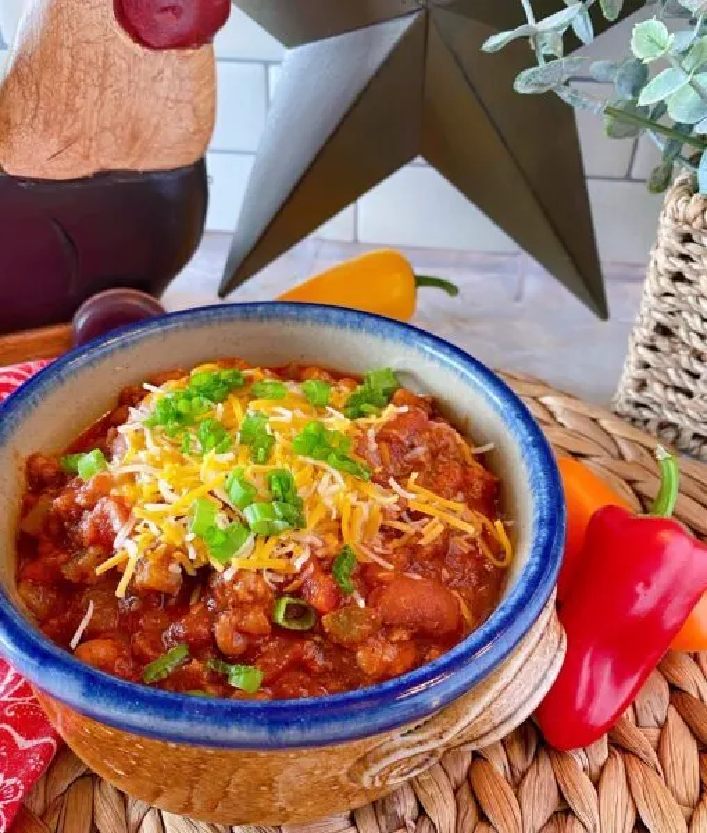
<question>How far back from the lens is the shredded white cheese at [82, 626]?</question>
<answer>Approx. 34.7 centimeters</answer>
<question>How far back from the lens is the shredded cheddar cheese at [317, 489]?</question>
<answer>Approx. 35.8 centimeters</answer>
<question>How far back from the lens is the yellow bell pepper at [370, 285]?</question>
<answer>Approx. 52.6 centimeters</answer>
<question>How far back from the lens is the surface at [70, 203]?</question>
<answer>Approx. 46.0 centimeters</answer>
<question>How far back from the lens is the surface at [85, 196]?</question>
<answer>Approx. 46.1 centimeters</answer>
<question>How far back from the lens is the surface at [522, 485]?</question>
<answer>Approx. 37.8 centimeters</answer>
